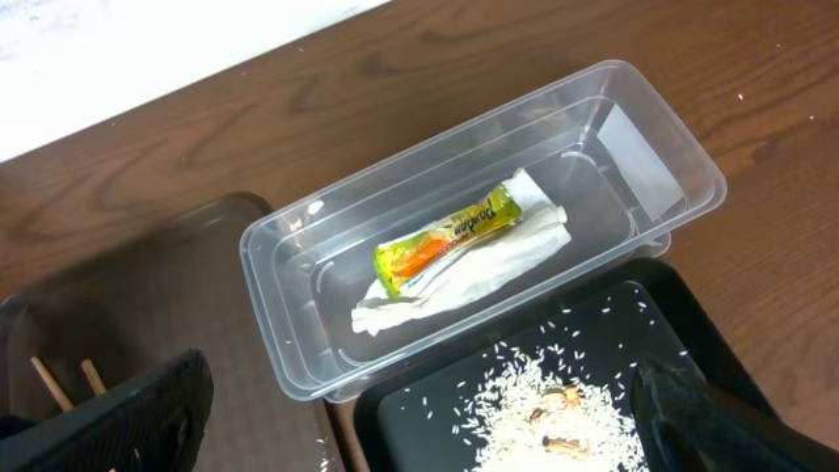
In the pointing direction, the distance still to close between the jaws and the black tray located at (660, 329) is 21.0 centimeters.
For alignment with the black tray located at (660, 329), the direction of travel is right.
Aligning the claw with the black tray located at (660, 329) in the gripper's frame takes 19.7 centimeters right and 14.2 centimeters down.
